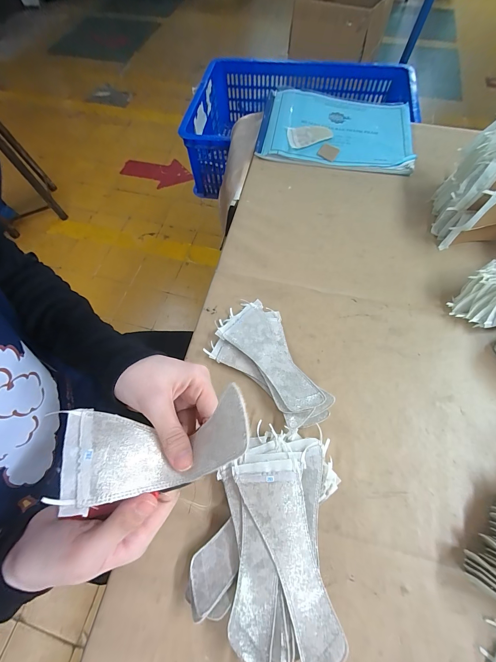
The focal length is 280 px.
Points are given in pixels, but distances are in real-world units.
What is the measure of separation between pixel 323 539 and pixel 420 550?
0.316ft

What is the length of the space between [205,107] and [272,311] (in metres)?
0.76

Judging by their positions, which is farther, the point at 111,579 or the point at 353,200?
the point at 353,200

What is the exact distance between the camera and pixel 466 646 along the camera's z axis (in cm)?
25.1

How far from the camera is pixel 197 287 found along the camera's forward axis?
4.149 ft

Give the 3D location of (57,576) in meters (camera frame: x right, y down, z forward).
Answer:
(-0.121, 0.155, 0.176)

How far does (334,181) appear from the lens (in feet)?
1.63

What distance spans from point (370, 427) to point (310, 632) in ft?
0.62

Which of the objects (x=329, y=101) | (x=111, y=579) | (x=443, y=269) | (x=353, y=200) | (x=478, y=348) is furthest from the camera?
(x=329, y=101)

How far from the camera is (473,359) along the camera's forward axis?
1.179ft

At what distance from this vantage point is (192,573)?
25.8 cm

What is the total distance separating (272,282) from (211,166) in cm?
53.8

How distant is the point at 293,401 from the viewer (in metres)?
0.32

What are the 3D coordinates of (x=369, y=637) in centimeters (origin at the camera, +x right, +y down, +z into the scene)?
(11.1, 28.0, 25.4)

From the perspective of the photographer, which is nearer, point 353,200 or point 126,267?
point 353,200

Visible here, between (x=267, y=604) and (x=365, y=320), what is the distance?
0.32 meters

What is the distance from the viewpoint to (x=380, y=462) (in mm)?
310

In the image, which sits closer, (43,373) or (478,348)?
(43,373)

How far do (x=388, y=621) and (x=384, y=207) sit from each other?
20.83 inches

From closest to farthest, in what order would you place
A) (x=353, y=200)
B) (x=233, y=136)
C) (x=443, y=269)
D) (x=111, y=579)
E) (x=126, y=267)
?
(x=111, y=579), (x=443, y=269), (x=353, y=200), (x=233, y=136), (x=126, y=267)

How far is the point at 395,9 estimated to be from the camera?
153.3 cm

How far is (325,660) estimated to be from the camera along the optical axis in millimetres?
221

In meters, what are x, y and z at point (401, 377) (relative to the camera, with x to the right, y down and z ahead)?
(0.195, 0.059, 0.351)
